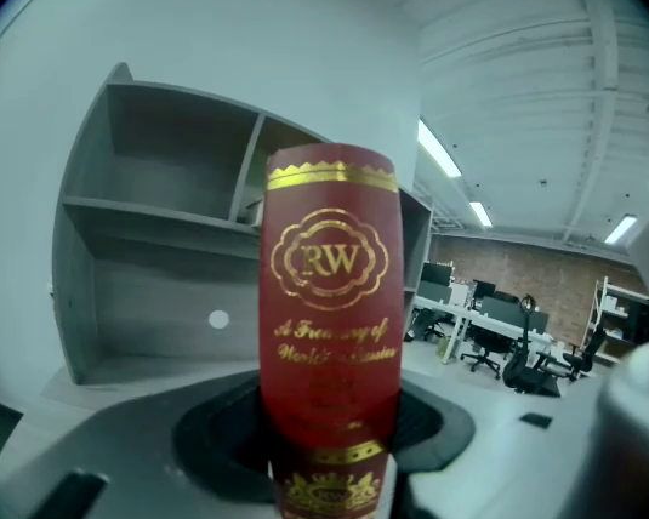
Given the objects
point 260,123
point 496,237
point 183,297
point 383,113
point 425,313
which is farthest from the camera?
point 496,237

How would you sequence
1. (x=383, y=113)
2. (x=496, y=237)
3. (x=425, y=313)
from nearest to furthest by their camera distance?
(x=383, y=113)
(x=425, y=313)
(x=496, y=237)

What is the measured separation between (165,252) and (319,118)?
20.77 inches

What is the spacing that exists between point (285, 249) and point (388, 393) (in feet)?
0.219

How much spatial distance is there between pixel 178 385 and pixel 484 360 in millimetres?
3138

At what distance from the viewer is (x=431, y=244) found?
4.723 metres

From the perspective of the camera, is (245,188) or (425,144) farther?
(425,144)

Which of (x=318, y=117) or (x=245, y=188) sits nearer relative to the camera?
(x=245, y=188)

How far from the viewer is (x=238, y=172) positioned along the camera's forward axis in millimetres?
375

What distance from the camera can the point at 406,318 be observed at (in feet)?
1.838

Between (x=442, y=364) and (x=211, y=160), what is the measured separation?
276.4 cm

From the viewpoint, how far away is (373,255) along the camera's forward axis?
61mm

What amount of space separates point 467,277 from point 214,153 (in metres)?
5.279

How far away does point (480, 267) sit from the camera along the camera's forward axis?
370.6 cm

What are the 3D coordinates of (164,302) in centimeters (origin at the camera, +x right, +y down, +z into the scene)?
(-36.1, 8.8, 32.9)

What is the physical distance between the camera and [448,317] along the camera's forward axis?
266.1 cm

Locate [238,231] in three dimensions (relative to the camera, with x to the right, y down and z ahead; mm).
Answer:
(-141, -49, 287)

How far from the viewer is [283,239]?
0.210ft

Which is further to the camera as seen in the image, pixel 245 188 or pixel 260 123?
pixel 245 188

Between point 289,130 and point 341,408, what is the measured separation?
0.401 m

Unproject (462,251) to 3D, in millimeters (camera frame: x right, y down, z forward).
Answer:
(3570, -276, 4084)

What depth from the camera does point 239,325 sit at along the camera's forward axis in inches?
16.83

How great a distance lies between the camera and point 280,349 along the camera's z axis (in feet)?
0.191
